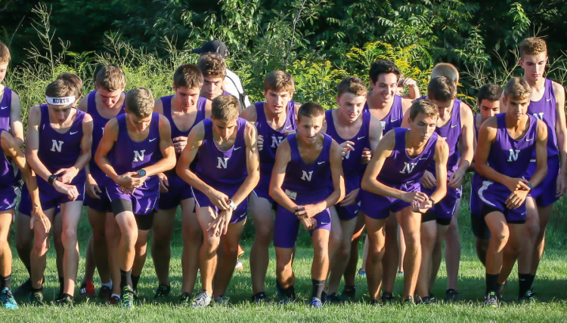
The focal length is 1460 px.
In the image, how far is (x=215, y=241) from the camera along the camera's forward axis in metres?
13.0

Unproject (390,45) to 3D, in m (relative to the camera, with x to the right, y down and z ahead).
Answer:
(2.08, -2.25, 28.25)

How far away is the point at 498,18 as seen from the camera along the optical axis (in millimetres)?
36469

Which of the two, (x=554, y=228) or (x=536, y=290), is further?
(x=554, y=228)

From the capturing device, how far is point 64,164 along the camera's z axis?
13.5 meters

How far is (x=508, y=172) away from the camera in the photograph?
535 inches

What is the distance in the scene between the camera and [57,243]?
1407 cm

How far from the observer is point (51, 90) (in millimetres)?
13008

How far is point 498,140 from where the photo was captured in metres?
13.5

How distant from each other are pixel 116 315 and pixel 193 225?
2.03m

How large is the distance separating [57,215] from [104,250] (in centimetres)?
80

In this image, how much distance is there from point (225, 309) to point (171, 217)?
219cm

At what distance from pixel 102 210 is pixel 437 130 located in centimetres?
328

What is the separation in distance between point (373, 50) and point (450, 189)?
46.8 feet

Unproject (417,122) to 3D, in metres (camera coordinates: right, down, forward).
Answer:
(1.18, -0.34, 12.82)

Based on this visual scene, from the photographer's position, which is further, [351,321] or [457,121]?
[457,121]

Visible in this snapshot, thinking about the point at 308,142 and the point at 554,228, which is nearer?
the point at 308,142

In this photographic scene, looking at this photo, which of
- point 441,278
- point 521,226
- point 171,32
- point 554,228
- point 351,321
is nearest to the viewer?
point 351,321

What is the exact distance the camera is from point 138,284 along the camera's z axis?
51.1 feet

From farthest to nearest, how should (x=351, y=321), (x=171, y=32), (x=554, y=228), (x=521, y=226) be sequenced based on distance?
(x=171, y=32), (x=554, y=228), (x=521, y=226), (x=351, y=321)

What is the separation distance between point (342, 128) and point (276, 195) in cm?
134

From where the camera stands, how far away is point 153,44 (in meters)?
36.2

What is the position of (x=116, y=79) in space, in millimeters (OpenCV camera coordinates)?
(-1540, -758, 13453)
